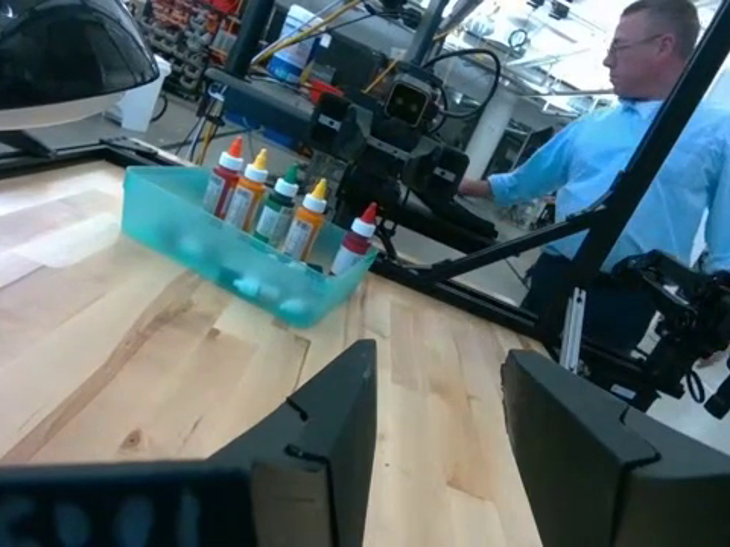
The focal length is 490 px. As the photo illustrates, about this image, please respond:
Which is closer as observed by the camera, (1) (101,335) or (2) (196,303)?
(1) (101,335)

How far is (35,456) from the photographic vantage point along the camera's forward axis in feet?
0.79

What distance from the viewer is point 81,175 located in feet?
1.69

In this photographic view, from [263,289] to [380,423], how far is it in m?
0.16

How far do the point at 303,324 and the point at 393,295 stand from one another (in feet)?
0.49

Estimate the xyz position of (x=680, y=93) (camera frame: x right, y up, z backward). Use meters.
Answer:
(0.405, 0.232, -0.602)

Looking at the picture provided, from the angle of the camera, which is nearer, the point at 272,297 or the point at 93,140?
the point at 272,297

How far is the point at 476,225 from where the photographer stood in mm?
747

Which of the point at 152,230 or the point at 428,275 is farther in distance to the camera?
the point at 428,275

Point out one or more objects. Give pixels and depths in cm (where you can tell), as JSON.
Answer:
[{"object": "tray wall", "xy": [192, 242], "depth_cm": 43.9}, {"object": "light blue shirt", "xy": [592, 158]}]

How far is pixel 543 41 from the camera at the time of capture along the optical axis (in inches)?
145.25

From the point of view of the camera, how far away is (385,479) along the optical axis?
12.23 inches

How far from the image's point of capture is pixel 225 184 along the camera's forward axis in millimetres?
511

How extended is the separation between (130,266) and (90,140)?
27.8cm

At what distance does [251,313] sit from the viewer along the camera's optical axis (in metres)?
0.42

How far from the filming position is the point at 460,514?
307mm

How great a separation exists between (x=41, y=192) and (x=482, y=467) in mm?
441

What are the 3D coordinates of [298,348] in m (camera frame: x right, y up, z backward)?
(-0.052, -0.060, -0.399)
